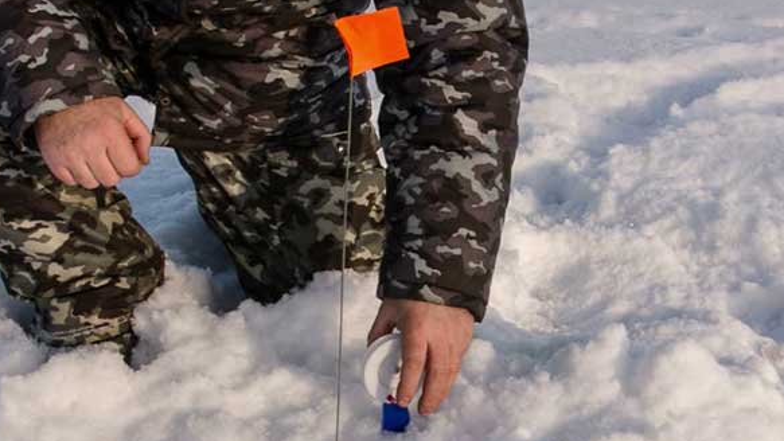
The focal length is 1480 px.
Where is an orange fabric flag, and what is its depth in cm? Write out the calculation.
Location: (373, 39)
Edge pixels: (346, 47), (404, 30)
Apparent size = sqrt((404 - 346)**2 + (47 - 30)**2) = 60 px
Real size ~ 5.4 cm
Depth = focal length * real size / apparent size = 1480 * 5.4 / 60 = 133.2 cm
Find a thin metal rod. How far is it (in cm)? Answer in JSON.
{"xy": [342, 272], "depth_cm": 141.1}
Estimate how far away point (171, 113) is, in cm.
152.2
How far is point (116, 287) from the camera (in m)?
1.528
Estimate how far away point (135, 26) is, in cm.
148.7
